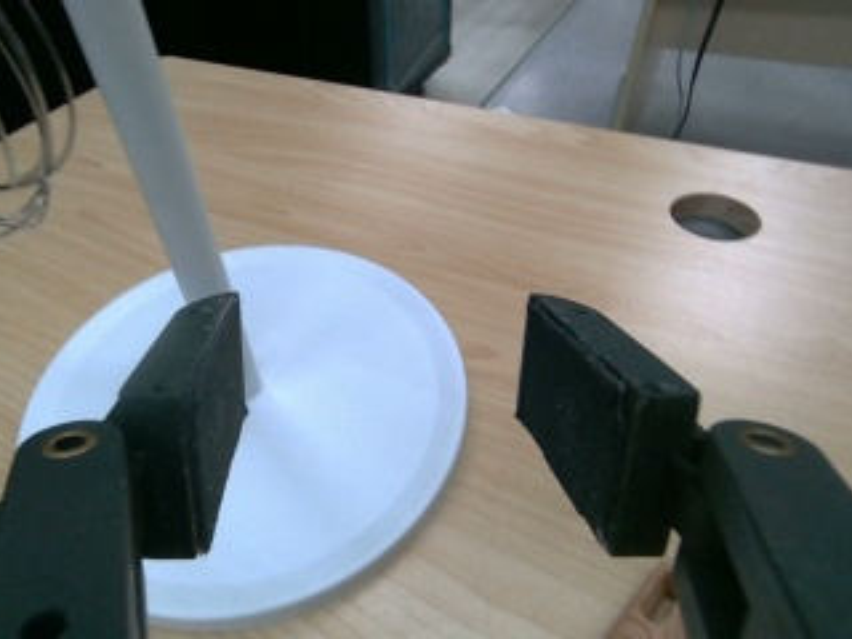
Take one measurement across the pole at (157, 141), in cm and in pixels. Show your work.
Actual size ~ 1.8 cm
Opposite edges: (127, 153), (181, 133)
Size in the image = sqrt((181 - 127)**2 + (153 - 133)**2) = 58 px
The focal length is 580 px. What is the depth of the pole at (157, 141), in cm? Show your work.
Distance from the camera = focal length * actual size / size in the image = 580 * 1.8 / 58 = 18.0 cm
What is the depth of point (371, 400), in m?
0.26
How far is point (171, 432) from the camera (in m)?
0.07
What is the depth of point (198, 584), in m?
0.21
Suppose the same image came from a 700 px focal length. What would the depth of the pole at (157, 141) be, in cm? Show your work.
Distance from the camera = focal length * actual size / size in the image = 700 * 1.8 / 58 = 21.7 cm
